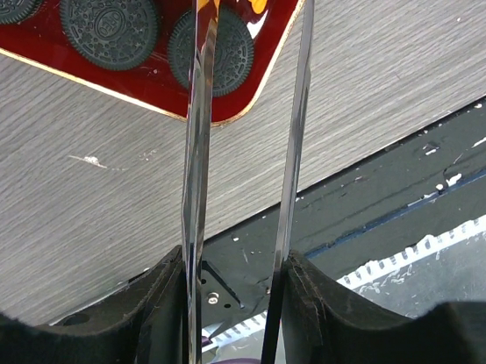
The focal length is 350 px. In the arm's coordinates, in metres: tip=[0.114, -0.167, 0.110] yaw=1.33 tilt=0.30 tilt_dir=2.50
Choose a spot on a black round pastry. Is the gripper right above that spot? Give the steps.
Black round pastry: pixel (114, 32)
Spot straight below the gripper: (220, 154)
Error right in the image ≈ -0.051 m
Error up in the image ≈ 0.077 m
Image right, in the arm's axes = (cos(yaw), sin(yaw)) = (cos(1.33), sin(1.33)) = (0.238, 0.971)
Image up, in the arm's axes = (-sin(yaw), cos(yaw)) = (-0.971, 0.238)
Move = error right · image right + error up · image up = -0.051 · (0.238, 0.971) + 0.077 · (-0.971, 0.238) = (-0.087, -0.031) m
Goal = tip + move = (0.114, -0.167) + (-0.087, -0.031) = (0.027, -0.198) m
Distance to move = √((-0.087)² + (-0.031)²) = 0.092 m
Lined up (within 0.02 m)? 0.092 ≥ 0.02, so no
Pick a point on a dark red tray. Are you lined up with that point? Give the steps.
Dark red tray: pixel (36, 41)
Spot straight below the gripper: (220, 154)
Error right in the image ≈ -0.092 m
Error up in the image ≈ 0.073 m
Image right, in the arm's axes = (cos(yaw), sin(yaw)) = (cos(1.33), sin(1.33)) = (0.238, 0.971)
Image up, in the arm's axes = (-sin(yaw), cos(yaw)) = (-0.971, 0.238)
Move = error right · image right + error up · image up = -0.092 · (0.238, 0.971) + 0.073 · (-0.971, 0.238) = (-0.093, -0.072) m
Goal = tip + move = (0.114, -0.167) + (-0.093, -0.072) = (0.021, -0.239) m
Distance to move = √((-0.093)² + (-0.072)²) = 0.118 m
Lined up (within 0.02 m)? 0.118 ≥ 0.02, so no
